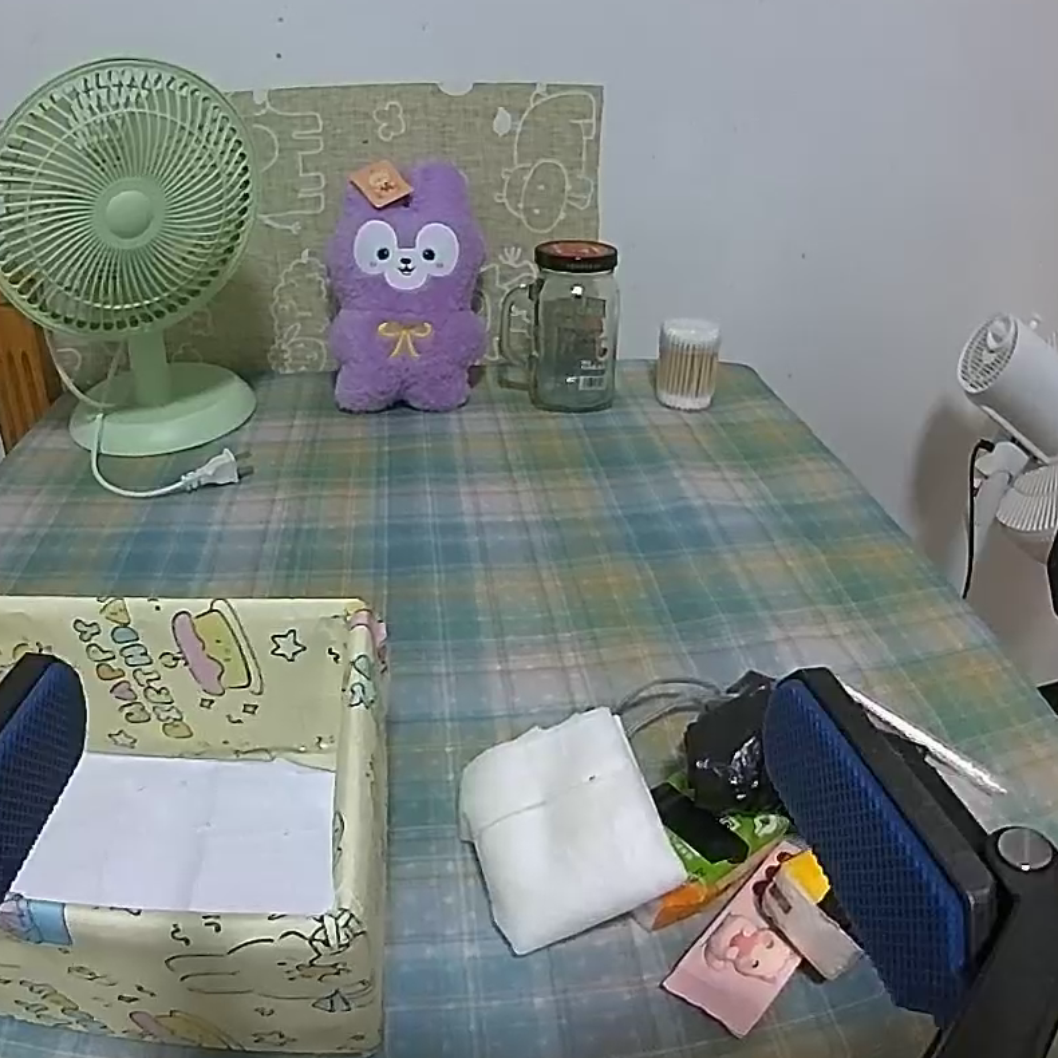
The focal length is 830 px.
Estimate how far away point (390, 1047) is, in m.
0.231
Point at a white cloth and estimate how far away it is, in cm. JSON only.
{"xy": [556, 810], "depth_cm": 29.2}
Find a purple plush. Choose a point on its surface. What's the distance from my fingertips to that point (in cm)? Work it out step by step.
Where the fingertips would meet: at (418, 640), depth ≈ 13.1 cm
Purple plush: at (407, 339), depth ≈ 70.4 cm
Ahead = object depth − fingertip depth = 70.4 − 13.1 = 57.3 cm
Right of the fingertips ≈ -1.0 cm
Down from the fingertips ≈ -10.9 cm
Distance = √(ahead² + right² + down²) = √(57.3² + (-1.0)² + (-10.9)²) = 58.3 cm
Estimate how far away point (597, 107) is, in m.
0.730
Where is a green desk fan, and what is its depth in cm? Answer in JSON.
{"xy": [117, 188], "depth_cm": 54.0}
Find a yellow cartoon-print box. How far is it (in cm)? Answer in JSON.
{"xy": [184, 676], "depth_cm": 32.9}
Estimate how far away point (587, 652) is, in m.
0.432
